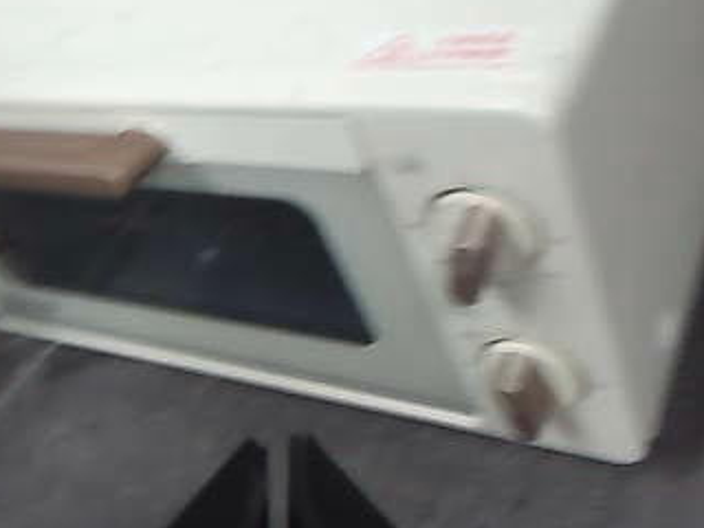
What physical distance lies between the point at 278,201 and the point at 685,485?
196 millimetres

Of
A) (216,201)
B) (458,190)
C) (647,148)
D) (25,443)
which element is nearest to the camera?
(458,190)

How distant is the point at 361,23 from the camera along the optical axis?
32.2cm

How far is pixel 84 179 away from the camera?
33.9cm

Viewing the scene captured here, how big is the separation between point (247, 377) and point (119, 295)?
0.245 ft

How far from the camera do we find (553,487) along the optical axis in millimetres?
418

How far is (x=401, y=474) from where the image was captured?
0.44 meters

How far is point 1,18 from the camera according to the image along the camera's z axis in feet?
1.36

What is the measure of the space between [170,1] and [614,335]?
0.20 metres

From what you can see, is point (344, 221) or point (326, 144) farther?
point (344, 221)

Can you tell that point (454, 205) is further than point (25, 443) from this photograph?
No

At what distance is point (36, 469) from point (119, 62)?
248 millimetres

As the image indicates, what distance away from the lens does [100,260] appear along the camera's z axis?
0.47 meters

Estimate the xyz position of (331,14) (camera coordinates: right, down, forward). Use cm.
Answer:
(-0.7, -8.5, 33.3)

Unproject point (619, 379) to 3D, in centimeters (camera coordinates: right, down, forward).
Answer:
(9.0, 3.9, 34.7)

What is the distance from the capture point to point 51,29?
0.39 meters

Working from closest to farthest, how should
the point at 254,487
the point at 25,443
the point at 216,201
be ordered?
the point at 254,487, the point at 216,201, the point at 25,443

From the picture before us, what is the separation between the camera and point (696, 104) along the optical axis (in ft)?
1.30

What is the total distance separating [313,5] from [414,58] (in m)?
0.06

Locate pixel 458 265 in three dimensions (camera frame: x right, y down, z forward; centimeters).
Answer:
(3.2, 0.0, 30.3)

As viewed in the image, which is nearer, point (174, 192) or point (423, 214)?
point (423, 214)

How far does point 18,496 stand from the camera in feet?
1.64

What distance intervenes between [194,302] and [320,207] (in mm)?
130
